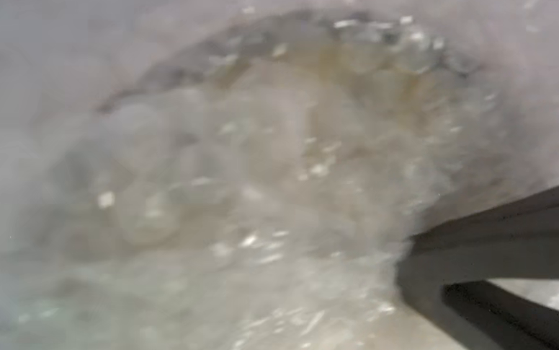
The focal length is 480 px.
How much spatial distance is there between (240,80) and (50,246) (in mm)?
52

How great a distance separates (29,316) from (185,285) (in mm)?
32

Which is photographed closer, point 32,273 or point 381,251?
point 32,273

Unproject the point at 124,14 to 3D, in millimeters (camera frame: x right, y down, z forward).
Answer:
(-29, -29, 106)

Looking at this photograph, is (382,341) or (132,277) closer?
(132,277)

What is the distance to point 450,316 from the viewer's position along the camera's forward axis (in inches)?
4.89

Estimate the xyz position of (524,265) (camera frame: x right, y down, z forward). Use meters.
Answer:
(0.054, 0.019, 0.098)

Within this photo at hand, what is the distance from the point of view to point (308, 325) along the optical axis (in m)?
0.13

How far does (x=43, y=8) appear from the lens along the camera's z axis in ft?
0.33

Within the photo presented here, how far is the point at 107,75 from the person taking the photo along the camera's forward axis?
0.351ft

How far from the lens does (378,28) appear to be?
0.401 feet

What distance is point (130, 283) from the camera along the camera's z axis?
11.3cm

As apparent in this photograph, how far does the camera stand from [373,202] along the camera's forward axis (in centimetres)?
12.6

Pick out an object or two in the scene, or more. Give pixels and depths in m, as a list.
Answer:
- pale plate (241, 172): 0.116 m

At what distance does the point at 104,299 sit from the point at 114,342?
0.01m

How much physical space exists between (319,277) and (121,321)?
4.8cm

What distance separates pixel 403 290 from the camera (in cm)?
13.4
